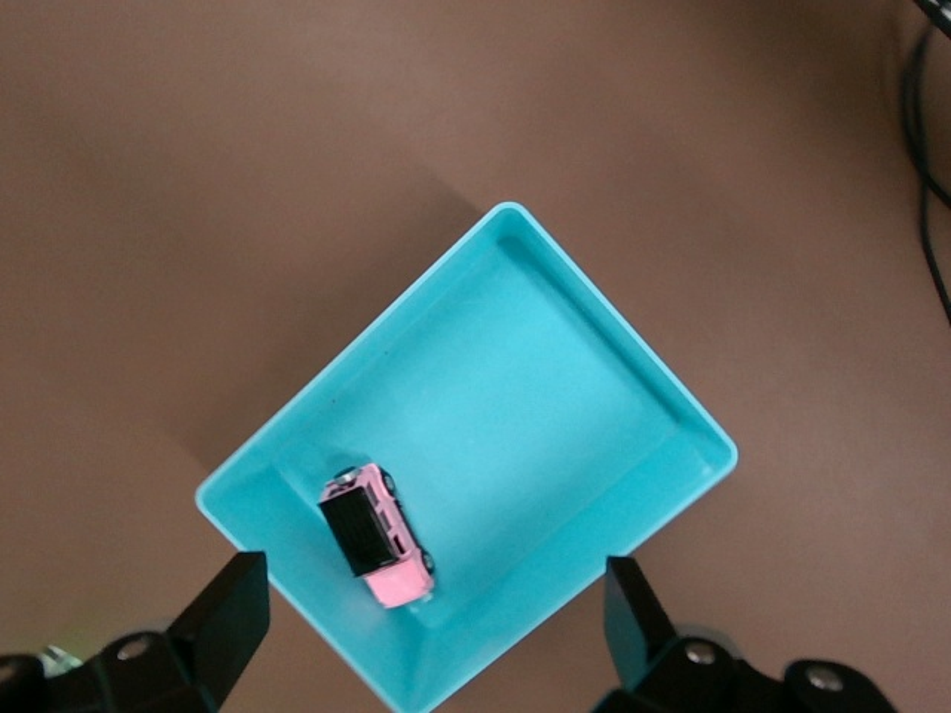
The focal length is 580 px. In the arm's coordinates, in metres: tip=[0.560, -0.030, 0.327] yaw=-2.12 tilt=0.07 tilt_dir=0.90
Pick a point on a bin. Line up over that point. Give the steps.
Bin: at (550, 386)
Going straight down, the gripper lands at: (489, 389)
Error right in the image ≈ 0.051 m
Error up in the image ≈ 0.002 m
Image right, in the arm's axes = (cos(yaw), sin(yaw)) = (cos(-2.12), sin(-2.12)) = (-0.522, -0.853)
Image up, in the arm's axes = (-sin(yaw), cos(yaw)) = (0.853, -0.522)
Move = error right * image right + error up * image up = 0.051 * (-0.522, -0.853) + 0.002 * (0.853, -0.522) = (-0.025, -0.045) m
Target = tip + move = (0.560, -0.030) + (-0.025, -0.045) = (0.535, -0.075) m
Distance to move = sqrt((-0.025)^2 + (-0.045)^2) = 0.051 m
Already lined up (within 0.02 m)? 0.051 >= 0.02, so no
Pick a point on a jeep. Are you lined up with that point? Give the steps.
Jeep: at (379, 538)
Going straight down, the gripper lands at: (489, 389)
Error right in the image ≈ -0.084 m
Error up in the image ≈ -0.109 m
Image right, in the arm's axes = (cos(yaw), sin(yaw)) = (cos(-2.12), sin(-2.12)) = (-0.522, -0.853)
Image up, in the arm's axes = (-sin(yaw), cos(yaw)) = (0.853, -0.522)
Move = error right * image right + error up * image up = -0.084 * (-0.522, -0.853) + (-0.109) * (0.853, -0.522) = (-0.049, 0.129) m
Target = tip + move = (0.560, -0.030) + (-0.049, 0.129) = (0.511, 0.099) m
Distance to move = sqrt((-0.049)^2 + 0.129^2) = 0.138 m
Lined up (within 0.02 m)? 0.138 >= 0.02, so no
